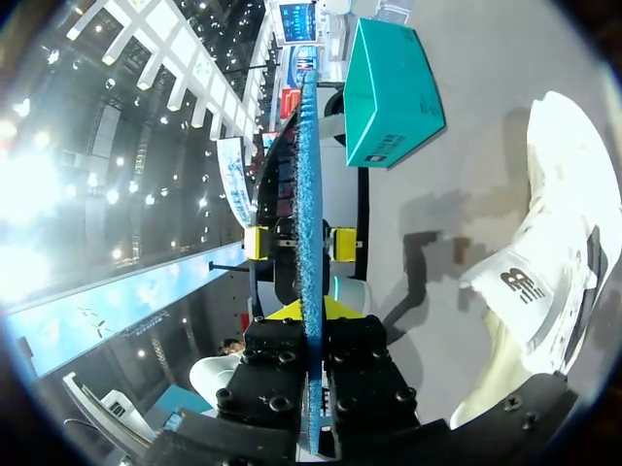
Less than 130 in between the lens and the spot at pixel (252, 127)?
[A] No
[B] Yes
[A]
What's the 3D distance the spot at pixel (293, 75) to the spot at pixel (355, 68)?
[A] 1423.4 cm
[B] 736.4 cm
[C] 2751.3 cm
[B]
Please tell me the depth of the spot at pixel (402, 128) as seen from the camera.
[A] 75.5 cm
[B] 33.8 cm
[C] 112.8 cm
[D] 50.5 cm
[B]
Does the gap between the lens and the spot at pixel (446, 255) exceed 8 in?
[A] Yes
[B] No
[A]
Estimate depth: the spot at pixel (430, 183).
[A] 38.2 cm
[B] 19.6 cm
[A]
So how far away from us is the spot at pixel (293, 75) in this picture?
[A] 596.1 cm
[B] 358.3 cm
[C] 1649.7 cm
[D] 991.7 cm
[A]
